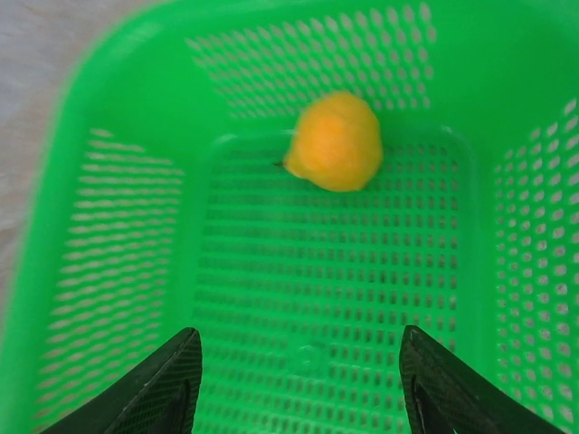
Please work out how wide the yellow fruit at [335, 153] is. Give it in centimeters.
5.2 cm.
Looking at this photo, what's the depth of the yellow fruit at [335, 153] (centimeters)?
18.9 cm.
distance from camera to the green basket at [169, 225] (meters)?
0.248 m.
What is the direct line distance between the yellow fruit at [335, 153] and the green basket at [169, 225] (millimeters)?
130 mm.
